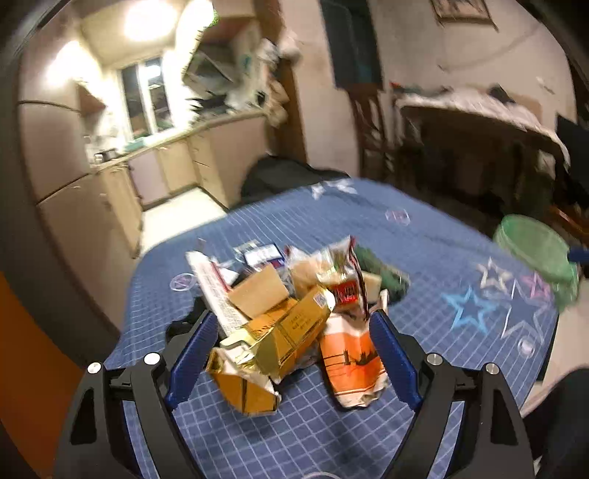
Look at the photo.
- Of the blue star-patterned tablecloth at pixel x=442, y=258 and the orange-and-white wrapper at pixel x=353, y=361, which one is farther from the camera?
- the blue star-patterned tablecloth
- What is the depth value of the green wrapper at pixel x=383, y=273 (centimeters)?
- 20.7 cm
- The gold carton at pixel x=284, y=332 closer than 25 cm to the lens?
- yes
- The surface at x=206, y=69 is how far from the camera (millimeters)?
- 1659 mm
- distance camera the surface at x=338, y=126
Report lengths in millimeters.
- 1526 mm
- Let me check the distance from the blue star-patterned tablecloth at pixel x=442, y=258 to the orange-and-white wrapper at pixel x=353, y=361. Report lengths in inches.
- 7.9 in
